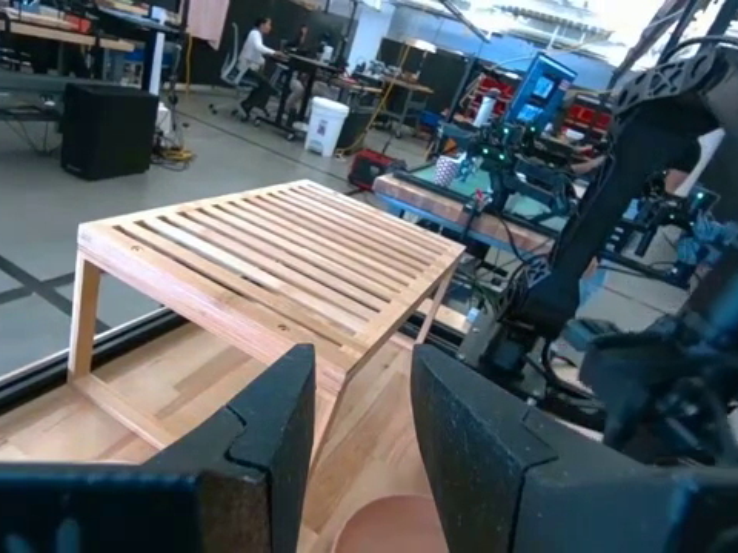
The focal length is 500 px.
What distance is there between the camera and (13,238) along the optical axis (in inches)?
86.16

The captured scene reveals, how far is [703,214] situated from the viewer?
1674 millimetres

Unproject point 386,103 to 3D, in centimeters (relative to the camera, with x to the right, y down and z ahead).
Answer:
(17.0, -179.2, 520.3)

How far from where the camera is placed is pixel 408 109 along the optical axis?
5161 mm

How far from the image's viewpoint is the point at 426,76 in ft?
16.544

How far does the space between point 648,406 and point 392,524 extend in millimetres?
225

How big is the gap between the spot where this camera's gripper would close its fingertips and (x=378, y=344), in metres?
0.280

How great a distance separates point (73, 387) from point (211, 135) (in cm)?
499.5

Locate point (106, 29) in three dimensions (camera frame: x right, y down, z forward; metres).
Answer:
(-1.901, -1.793, 3.439)

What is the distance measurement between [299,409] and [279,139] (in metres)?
5.547

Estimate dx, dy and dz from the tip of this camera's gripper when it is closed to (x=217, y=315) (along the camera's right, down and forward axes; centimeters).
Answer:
(-11.1, 0.8, 24.4)

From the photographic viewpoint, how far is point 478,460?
7.4 cm

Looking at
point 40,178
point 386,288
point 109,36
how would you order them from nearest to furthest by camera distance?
point 386,288 → point 40,178 → point 109,36

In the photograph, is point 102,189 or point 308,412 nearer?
point 308,412

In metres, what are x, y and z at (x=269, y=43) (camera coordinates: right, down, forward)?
(-1.049, -2.450, 5.159)

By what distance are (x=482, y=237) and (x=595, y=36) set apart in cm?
385.3

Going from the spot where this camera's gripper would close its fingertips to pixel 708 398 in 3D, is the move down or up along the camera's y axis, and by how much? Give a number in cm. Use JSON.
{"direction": "down", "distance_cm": 6.3}

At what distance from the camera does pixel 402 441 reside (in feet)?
1.785

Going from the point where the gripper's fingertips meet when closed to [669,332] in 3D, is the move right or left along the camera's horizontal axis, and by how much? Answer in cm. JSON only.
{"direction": "right", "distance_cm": 21.3}

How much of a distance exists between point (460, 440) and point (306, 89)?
18.071 feet

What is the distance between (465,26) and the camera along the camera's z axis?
4.822 m

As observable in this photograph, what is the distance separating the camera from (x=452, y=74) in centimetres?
496.5

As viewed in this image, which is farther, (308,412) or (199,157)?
(199,157)

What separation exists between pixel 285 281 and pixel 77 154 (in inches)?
132.46

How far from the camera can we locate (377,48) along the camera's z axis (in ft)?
16.630

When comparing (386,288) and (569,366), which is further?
(569,366)

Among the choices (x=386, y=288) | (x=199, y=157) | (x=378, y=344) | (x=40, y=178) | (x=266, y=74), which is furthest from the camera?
(x=266, y=74)
